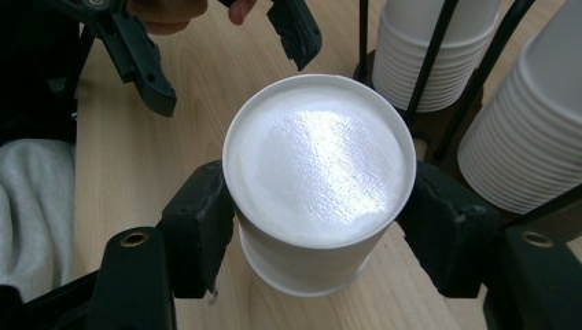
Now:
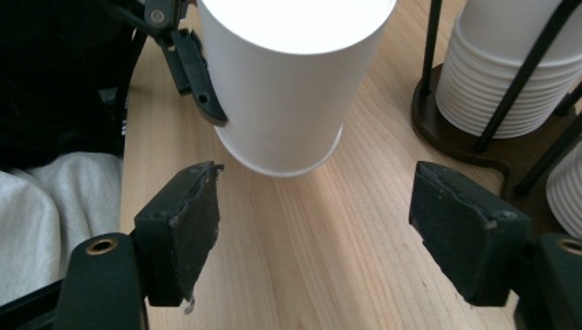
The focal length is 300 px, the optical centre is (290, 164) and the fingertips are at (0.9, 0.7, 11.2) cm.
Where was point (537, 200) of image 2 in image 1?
[450, 162]
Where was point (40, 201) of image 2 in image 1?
out of view
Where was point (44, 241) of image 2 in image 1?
out of view
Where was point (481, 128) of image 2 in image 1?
[407, 103]
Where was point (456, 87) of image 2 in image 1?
[386, 67]
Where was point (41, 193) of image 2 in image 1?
out of view
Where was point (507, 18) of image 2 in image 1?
[417, 5]
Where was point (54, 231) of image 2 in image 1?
[4, 215]
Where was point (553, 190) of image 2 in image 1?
[462, 153]
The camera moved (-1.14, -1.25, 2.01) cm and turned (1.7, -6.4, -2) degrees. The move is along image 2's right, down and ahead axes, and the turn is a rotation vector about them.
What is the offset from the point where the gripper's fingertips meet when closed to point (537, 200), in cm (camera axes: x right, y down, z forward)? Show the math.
Match in image 1: (450, 162)
Lens distortion: small
Without the rotation = (450, 162) rotated by (-1.7, 6.4, 2) degrees = (496, 178)
Disparity in x = 496 - 537 = -41 px
Pixels from centre = 496 - 290 = 206 px
Depth = (focal length × move right - pixels from centre × move ahead) / disparity = (300 × (-1.14) - 206 × 2.01) / (-41) = (-342 - 414.06) / (-41) = -756.06 / (-41) = 18.4 cm
Right of the camera ≈ 15.4 cm
Down from the camera ≈ 2.2 cm
Offset = (right, down, depth) - fingertips = (15.4, 2.2, 18.4) - (0.9, 0.7, 11.2) = (14.5, 1.5, 7.2) cm
Between the fingers? no
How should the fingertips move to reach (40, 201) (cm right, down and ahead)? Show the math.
Match in image 1: out of view, so can't triangulate
Depth by eye ≈ 23.7 cm
Right of the camera ≈ -20.0 cm
Down from the camera ≈ 2.9 cm
Offset = (right, down, depth) - fingertips = (-20.0, 2.9, 23.7) - (0.9, 0.7, 11.2) = (-20.9, 2.2, 12.5) cm
Between the fingers? no
